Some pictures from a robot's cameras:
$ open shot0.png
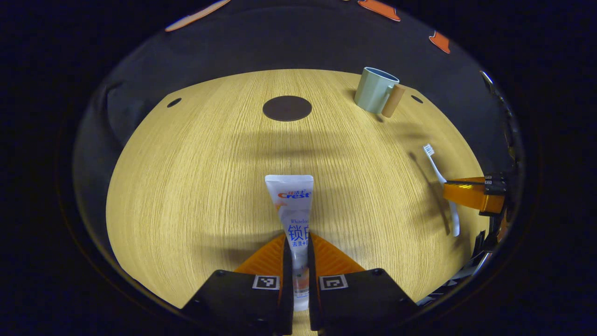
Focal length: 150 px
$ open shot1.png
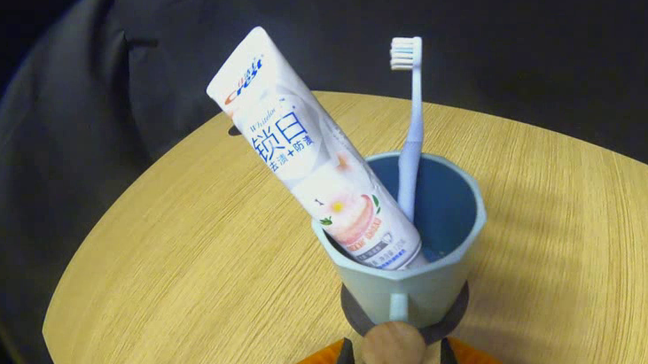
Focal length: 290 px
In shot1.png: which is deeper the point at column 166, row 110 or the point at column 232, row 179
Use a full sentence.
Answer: Depth comparison of the point at column 166, row 110 and the point at column 232, row 179: the farther is the point at column 166, row 110.
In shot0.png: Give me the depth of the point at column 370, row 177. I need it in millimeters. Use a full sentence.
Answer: Measured from the camera, the point at column 370, row 177 is 175 mm away.
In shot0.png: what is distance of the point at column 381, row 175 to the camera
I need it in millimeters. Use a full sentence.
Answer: By my estimate, the point at column 381, row 175 is 176 mm from the camera.
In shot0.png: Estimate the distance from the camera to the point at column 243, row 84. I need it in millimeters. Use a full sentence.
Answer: The point at column 243, row 84 appears at a camera distance of 292 mm.
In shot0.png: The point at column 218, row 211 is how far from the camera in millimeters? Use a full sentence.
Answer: By my estimate, the point at column 218, row 211 is 146 mm from the camera.
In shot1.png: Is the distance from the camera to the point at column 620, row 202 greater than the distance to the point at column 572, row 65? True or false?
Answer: False
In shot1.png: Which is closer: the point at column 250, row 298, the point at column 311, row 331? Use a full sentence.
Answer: The point at column 250, row 298 and the point at column 311, row 331 differ in depth, and the closer of them is the point at column 311, row 331.
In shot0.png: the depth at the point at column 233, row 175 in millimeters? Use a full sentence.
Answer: By my estimate, the point at column 233, row 175 is 170 mm from the camera.
